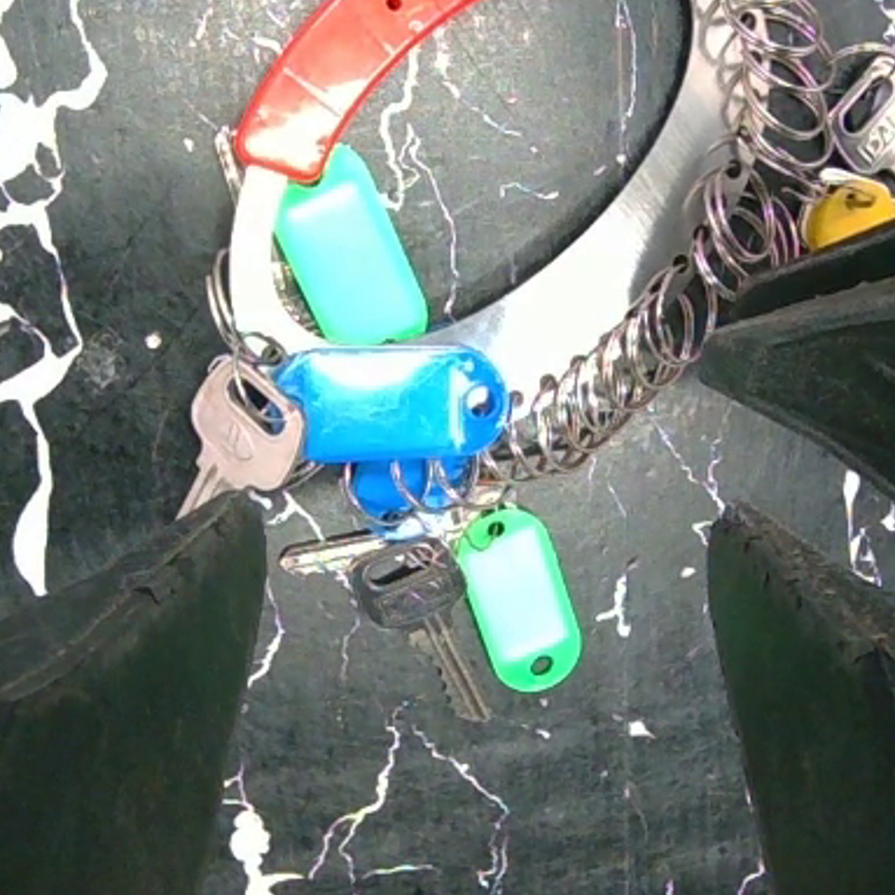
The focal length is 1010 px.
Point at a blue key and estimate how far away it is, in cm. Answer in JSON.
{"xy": [403, 403], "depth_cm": 20.0}
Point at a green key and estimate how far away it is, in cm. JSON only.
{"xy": [505, 554], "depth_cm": 23.0}
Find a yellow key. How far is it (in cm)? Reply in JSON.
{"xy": [849, 199], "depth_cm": 23.4}
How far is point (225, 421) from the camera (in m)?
0.196
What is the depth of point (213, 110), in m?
0.196
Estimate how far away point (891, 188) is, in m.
0.242
